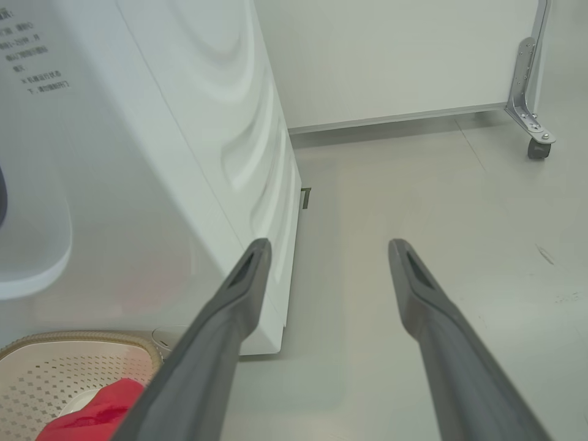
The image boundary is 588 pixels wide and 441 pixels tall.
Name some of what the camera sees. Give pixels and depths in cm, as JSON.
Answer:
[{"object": "basket", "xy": [48, 368], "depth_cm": 44.0}, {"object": "caster", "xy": [538, 149], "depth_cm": 66.4}]

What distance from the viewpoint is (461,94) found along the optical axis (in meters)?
0.796

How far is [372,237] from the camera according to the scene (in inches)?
24.50

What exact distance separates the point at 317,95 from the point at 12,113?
72.4 centimetres

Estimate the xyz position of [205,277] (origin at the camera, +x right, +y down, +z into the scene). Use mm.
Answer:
(-92, 59, 310)

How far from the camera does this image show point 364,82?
80.7 cm

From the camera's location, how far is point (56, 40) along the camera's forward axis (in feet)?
0.576

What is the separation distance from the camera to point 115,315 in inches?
14.54

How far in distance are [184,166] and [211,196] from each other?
47 millimetres

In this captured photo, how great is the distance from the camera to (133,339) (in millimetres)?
369

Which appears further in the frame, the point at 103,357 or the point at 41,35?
the point at 103,357

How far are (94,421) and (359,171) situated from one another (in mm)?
745

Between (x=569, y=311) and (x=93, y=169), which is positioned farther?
(x=569, y=311)

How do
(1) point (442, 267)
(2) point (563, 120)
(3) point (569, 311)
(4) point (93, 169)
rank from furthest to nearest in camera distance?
(2) point (563, 120), (1) point (442, 267), (3) point (569, 311), (4) point (93, 169)

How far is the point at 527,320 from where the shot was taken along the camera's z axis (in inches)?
16.04

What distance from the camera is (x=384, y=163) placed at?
82.6cm

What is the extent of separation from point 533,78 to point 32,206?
3.424 ft

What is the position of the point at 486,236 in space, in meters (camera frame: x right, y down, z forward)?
(0.367, 0.029, 0.549)
